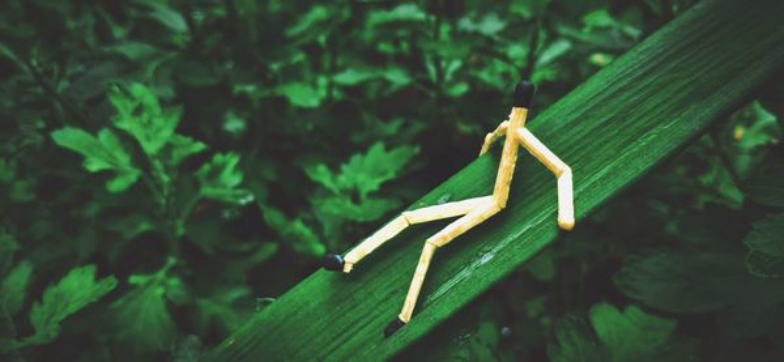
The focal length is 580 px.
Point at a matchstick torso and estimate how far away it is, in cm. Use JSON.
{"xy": [508, 157], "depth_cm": 11.2}
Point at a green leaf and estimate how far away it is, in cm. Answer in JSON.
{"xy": [682, 280], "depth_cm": 15.3}
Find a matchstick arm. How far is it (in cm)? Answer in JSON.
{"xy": [557, 171], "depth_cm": 10.8}
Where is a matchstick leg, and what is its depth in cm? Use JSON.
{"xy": [399, 228], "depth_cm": 11.3}
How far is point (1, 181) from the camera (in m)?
0.185
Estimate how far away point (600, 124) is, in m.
0.116
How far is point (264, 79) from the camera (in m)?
0.213
